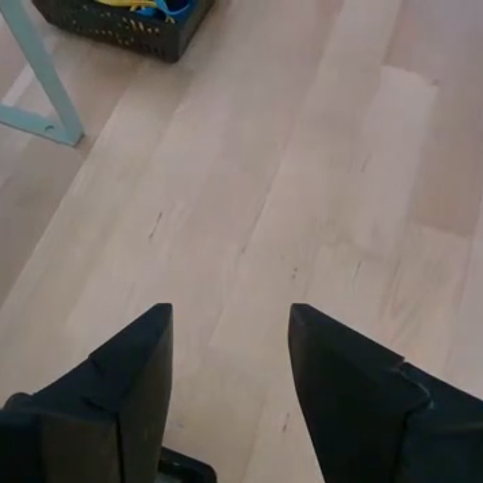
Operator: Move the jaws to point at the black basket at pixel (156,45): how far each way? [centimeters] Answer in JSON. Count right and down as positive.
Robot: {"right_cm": -3.8, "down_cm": -8.9}
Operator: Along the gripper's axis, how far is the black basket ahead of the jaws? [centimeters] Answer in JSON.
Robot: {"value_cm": 28.9}
